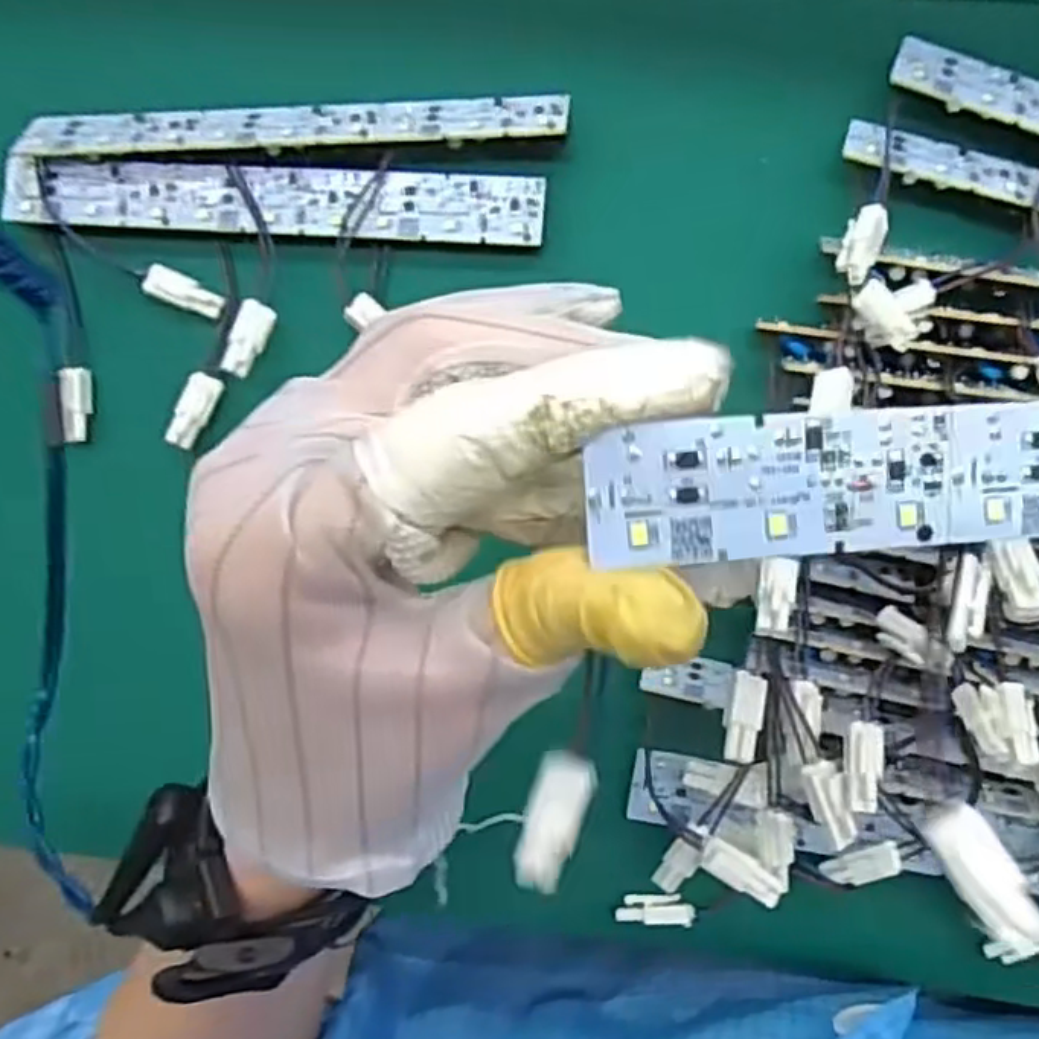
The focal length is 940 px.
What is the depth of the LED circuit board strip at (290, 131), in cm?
33.0
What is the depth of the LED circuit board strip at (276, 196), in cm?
33.5
